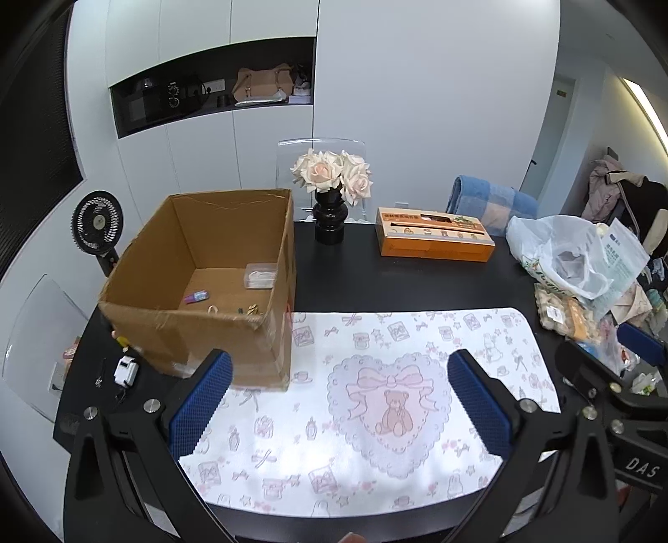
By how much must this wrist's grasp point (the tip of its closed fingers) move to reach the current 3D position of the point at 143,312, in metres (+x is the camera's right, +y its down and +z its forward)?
(-0.228, 0.008, 0.103)

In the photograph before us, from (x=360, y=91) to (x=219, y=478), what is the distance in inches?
56.20

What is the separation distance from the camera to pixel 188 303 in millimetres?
482

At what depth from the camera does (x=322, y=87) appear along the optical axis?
97.5 centimetres

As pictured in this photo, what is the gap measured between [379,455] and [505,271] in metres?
0.60

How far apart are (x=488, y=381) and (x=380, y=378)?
369 mm

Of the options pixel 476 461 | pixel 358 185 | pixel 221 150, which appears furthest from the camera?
pixel 221 150

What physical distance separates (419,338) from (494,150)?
1361mm

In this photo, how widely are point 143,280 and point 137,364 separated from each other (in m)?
0.18

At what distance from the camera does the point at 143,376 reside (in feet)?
1.20

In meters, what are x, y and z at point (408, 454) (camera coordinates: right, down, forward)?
(0.109, 0.281, 0.324)

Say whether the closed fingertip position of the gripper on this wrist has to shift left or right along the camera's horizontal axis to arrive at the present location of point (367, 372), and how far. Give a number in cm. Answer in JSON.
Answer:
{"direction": "right", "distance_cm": 4.9}

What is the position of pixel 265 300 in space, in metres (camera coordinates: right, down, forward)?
(-0.151, 0.050, 0.509)

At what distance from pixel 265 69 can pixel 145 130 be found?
78.2 cm

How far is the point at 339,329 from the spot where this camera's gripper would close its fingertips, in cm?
36.4

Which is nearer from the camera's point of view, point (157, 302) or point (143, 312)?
point (143, 312)

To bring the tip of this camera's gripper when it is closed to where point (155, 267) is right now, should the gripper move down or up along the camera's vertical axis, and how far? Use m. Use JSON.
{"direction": "up", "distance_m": 0.052}

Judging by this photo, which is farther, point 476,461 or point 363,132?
point 363,132

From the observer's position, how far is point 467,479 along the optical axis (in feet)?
0.93

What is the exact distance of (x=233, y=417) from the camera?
349mm

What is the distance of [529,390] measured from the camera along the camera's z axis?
1.275ft

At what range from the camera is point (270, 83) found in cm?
114.5

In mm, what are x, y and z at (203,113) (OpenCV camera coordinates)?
(-731, -876, 1036)

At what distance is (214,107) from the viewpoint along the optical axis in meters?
1.19

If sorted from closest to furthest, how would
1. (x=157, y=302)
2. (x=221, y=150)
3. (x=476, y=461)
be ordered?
(x=476, y=461)
(x=157, y=302)
(x=221, y=150)

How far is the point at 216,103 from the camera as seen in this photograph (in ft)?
3.92

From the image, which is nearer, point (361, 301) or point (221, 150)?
point (361, 301)
